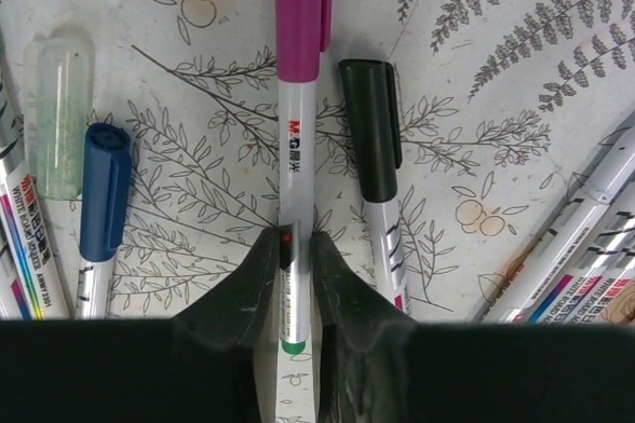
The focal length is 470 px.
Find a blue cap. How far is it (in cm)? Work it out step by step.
Position in the image: (108, 159)
Opposite edges: (83, 191), (127, 194)
Apparent span = sqrt((127 - 83)^2 + (194 - 191)^2) = 44 px
Real span: about 1.2 cm
Depth = focal length * real span / apparent span = 470 * 1.2 / 44 = 12.8 cm
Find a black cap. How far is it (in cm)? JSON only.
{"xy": [369, 83], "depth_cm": 11.9}
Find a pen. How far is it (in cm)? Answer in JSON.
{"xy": [296, 38], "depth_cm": 11.1}
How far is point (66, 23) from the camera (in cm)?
11.7
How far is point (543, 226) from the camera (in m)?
0.15
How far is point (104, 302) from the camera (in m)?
0.15
